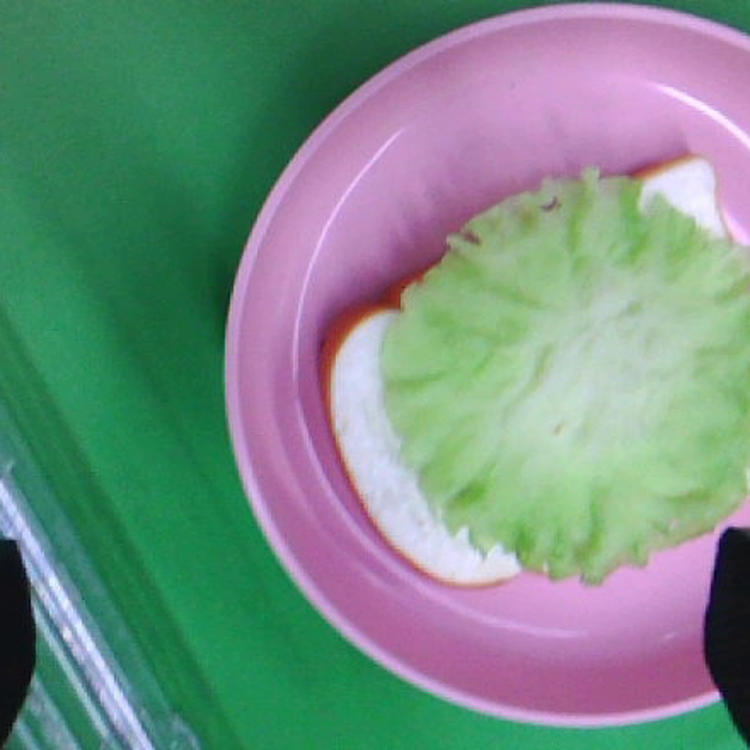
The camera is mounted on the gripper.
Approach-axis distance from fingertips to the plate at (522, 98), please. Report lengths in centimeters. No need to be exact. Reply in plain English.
Along where the gripper points, the separation between its tips and the plate at (522, 98) is 15 cm.
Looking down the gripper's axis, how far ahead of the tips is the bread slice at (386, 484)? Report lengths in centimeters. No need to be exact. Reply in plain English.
Depth-wise, along the approach, the bread slice at (386, 484) lies in front of the fingers by 11 cm.
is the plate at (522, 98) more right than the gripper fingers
yes
